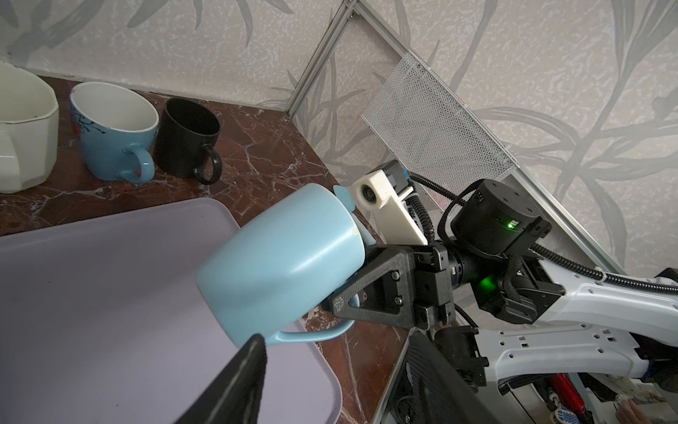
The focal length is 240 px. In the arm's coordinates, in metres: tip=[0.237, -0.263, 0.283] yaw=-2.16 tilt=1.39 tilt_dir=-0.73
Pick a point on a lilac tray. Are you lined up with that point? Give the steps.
Lilac tray: at (116, 346)
Going straight down, the gripper lands: below the image
Gap right in the image ≈ -0.090 m
Gap up in the image ≈ 0.070 m
Image right, in the arm's axes = (cos(yaw), sin(yaw)) = (cos(-2.16), sin(-2.16)) = (-0.556, -0.831)
Image up, in the arm's axes = (-sin(yaw), cos(yaw)) = (0.831, -0.556)
Move = gap right × image right + gap up × image up = -0.090 × (-0.556, -0.831) + 0.070 × (0.831, -0.556) = (0.108, 0.036) m
Goal = tip + move = (0.237, -0.263) + (0.108, 0.036) = (0.345, -0.227) m
Distance to move = √(0.108² + 0.036²) = 0.114 m
Lined up (within 0.02 m)? 0.114 ≥ 0.02, so no
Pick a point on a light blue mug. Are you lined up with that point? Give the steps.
Light blue mug: at (295, 253)
Going straight down, the gripper lands: below the image
Gap right in the image ≈ -0.009 m
Gap up in the image ≈ 0.062 m
Image right, in the arm's axes = (cos(yaw), sin(yaw)) = (cos(-2.16), sin(-2.16)) = (-0.556, -0.831)
Image up, in the arm's axes = (-sin(yaw), cos(yaw)) = (0.831, -0.556)
Move = gap right × image right + gap up × image up = -0.009 × (-0.556, -0.831) + 0.062 × (0.831, -0.556) = (0.057, -0.027) m
Goal = tip + move = (0.237, -0.263) + (0.057, -0.027) = (0.294, -0.290) m
Distance to move = √(0.057² + (-0.027)²) = 0.063 m
Lined up (within 0.02 m)? 0.063 ≥ 0.02, so no
